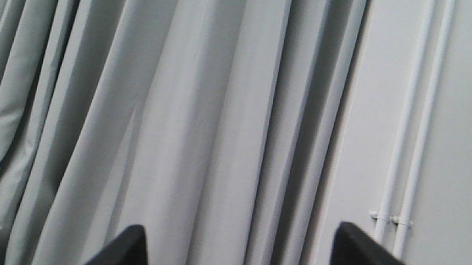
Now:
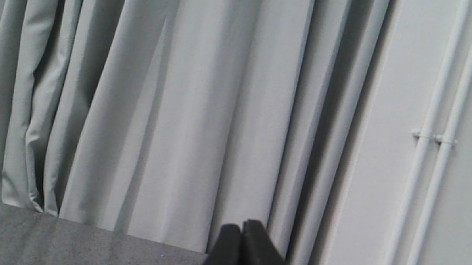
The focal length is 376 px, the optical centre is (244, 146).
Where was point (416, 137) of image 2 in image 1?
[374, 219]
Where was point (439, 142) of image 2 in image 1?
[396, 223]
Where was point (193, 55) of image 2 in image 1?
[160, 143]
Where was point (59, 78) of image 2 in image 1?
[26, 168]
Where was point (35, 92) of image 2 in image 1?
[0, 182]
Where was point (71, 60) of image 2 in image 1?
[39, 149]
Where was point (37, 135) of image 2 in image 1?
out of view
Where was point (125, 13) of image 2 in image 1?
[94, 106]
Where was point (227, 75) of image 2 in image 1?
[193, 161]
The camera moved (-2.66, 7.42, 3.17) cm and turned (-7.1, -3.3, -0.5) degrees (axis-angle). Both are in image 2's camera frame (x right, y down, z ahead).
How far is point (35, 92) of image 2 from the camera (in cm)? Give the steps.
In image 1: (0, 182)
Lens distortion: small
Corrected for the turn = (0, 182) rotated by (7.1, 3.3, 0.5) degrees = (30, 133)
Disparity in y = 133 - 92 = 41 px
Pixels from centre = 133 - 146 = -13 px
Depth = (focal length * move down - pixels from centre * move ahead) / disparity = (376 * 7.42 - (-13) * 3.17) / 41 = (2789.92 - (-41.21)) / 41 = 2831.13 / 41 = 69.1 cm
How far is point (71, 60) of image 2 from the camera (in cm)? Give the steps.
In image 1: (39, 149)
Lens distortion: small
Corrected for the turn = (39, 149) rotated by (7.1, 3.3, 0.5) degrees = (65, 101)
Disparity in y = 101 - 60 = 41 px
Pixels from centre = 101 - 146 = -45 px
Depth = (focal length * move down - pixels from centre * move ahead) / disparity = (376 * 7.42 - (-45) * 3.17) / 41 = (2789.92 - (-142.65)) / 41 = 2932.57 / 41 = 71.5 cm
